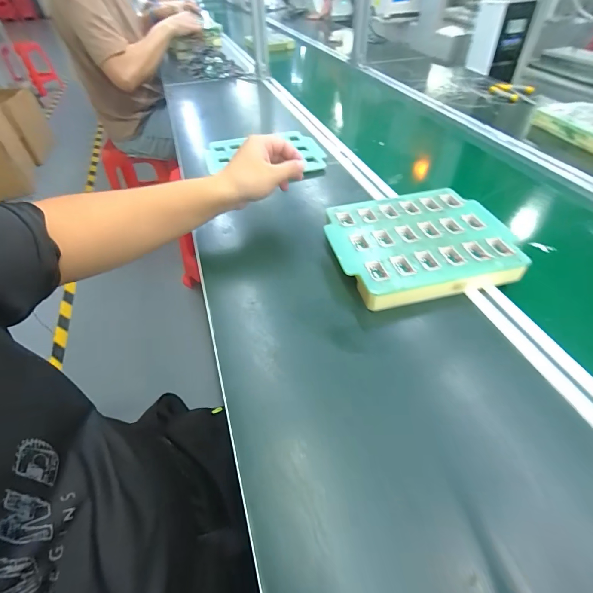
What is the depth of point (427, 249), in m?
0.419
